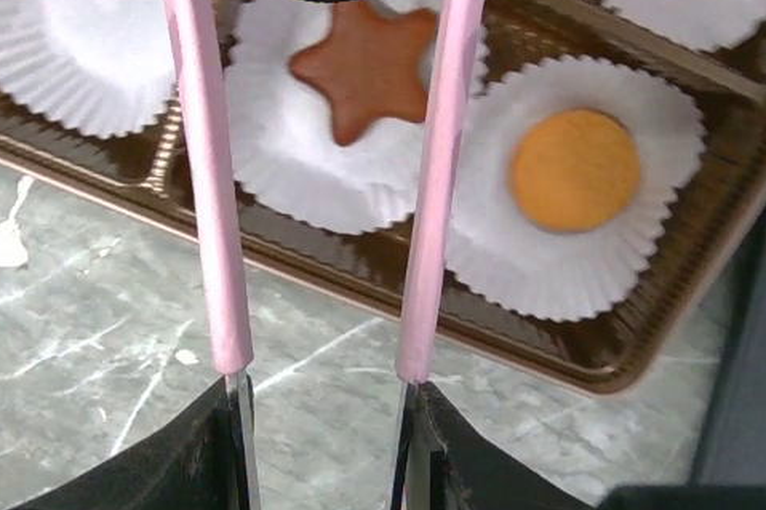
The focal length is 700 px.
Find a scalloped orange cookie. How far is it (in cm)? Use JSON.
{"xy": [573, 179], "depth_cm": 23.9}
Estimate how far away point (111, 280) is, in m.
0.27
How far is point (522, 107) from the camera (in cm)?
23.1
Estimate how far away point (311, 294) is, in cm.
26.7
